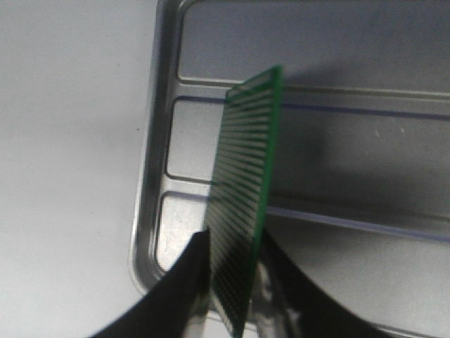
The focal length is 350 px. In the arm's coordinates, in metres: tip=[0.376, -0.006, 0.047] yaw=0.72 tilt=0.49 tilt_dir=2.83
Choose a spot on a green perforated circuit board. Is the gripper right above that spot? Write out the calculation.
Green perforated circuit board: at (235, 215)
Where the gripper would land: (231, 256)
Error right in the picture ≈ 0.001 m
Error up in the picture ≈ 0.014 m
Picture right, in the arm's axes = (cos(yaw), sin(yaw)) = (cos(0.72), sin(0.72)) = (0.752, 0.659)
Picture up, in the arm's axes = (-sin(yaw), cos(yaw)) = (-0.659, 0.752)
Move = error right × picture right + error up × picture up = 0.001 × (0.752, 0.659) + 0.014 × (-0.659, 0.752) = (-0.008, 0.011) m
New position = tip + move = (0.376, -0.006) + (-0.008, 0.011) = (0.368, 0.005) m
Distance to move = √((-0.008)² + 0.011²) = 0.014 m
Lined up (within 0.02 m)? 0.014 < 0.02, so yes
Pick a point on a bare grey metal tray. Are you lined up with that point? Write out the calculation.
Bare grey metal tray: at (360, 202)
Where the gripper would land: (231, 256)
Error right in the picture ≈ 0.043 m
Error up in the picture ≈ 0.016 m
Picture right, in the arm's axes = (cos(yaw), sin(yaw)) = (cos(0.72), sin(0.72)) = (0.752, 0.659)
Picture up, in the arm's axes = (-sin(yaw), cos(yaw)) = (-0.659, 0.752)
Move = error right × picture right + error up × picture up = 0.043 × (0.752, 0.659) + 0.016 × (-0.659, 0.752) = (0.022, 0.040) m
New position = tip + move = (0.376, -0.006) + (0.022, 0.040) = (0.398, 0.034) m
Distance to move = √(0.022² + 0.040²) = 0.046 m
Lined up (within 0.02 m)? 0.046 ≥ 0.02, so no
